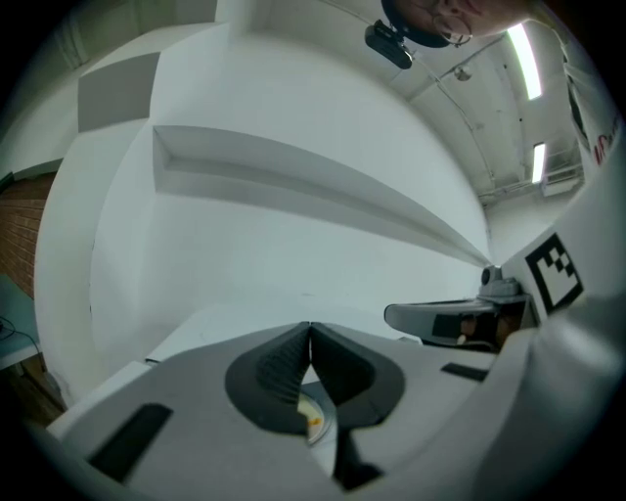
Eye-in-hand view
- Which is closer: the point at (413, 214), the white wall @ (292, 245)?
[A] the point at (413, 214) [B] the white wall @ (292, 245)
- B
- How far off is the point at (182, 264) from the white wall @ (292, 245)?
[A] 36.1cm [B] 19.4cm
- A
- Guess how far the point at (255, 203) is from the lens.
[A] 30.1cm [B] 47.6cm
- B
- Camera-wise, the point at (281, 128) or the point at (267, 186), which is closer?
[A] the point at (281, 128) [B] the point at (267, 186)
- A
- Give me the depth of the point at (317, 130).
[A] 23.9cm [B] 42.2cm [C] 7.6cm [D] 13.5cm
- B
- Estimate how far from the lens the point at (182, 264) is.
[A] 16.9cm [B] 35.8cm
- B
- Give me the range from the camera to the point at (335, 166).
[A] 46.2cm [B] 21.5cm [C] 10.0cm [D] 98.9cm
- A
